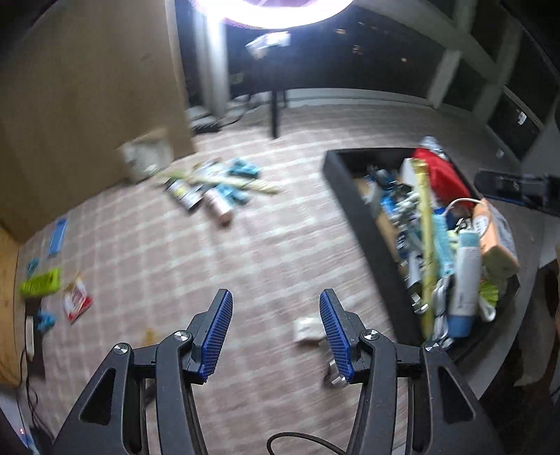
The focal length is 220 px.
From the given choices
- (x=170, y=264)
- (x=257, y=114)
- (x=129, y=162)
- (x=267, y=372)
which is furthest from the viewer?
(x=257, y=114)

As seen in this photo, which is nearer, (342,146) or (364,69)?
(342,146)

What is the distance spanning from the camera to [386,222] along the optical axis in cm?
29.7

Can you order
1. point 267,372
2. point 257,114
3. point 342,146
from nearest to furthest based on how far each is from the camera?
point 267,372, point 342,146, point 257,114

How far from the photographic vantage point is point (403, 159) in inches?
13.64

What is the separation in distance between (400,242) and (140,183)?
0.437 metres

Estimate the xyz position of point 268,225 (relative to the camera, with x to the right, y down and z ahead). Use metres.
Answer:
(-0.012, -0.016, 0.290)

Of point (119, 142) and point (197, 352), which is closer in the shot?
point (197, 352)

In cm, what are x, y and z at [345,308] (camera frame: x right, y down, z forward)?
(8.2, 8.5, 23.9)

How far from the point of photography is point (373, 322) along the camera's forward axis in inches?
9.06

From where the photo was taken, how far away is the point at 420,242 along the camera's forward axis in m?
0.246

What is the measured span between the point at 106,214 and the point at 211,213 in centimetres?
20.6

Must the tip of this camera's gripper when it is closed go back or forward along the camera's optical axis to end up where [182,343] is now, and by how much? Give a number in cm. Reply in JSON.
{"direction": "back", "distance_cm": 6.1}

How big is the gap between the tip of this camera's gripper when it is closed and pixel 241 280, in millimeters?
129

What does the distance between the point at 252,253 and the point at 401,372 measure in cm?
22.4

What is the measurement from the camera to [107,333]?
0.200 metres

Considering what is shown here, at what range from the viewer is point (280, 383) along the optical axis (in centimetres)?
19.5

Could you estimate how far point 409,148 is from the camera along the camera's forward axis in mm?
335

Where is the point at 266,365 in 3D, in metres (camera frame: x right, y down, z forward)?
(-0.011, 0.139, 0.205)

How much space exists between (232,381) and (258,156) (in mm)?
343

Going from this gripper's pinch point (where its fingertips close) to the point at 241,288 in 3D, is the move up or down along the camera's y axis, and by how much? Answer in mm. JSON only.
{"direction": "down", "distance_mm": 25}

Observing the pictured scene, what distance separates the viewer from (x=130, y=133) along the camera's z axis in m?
0.272

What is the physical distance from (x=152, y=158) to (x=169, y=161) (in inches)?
1.36

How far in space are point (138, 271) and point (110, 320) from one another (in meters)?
0.085

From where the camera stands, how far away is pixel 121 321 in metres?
0.211

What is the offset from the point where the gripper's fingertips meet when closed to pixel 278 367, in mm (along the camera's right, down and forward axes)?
(2, 106, 74)

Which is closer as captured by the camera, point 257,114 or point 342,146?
point 342,146
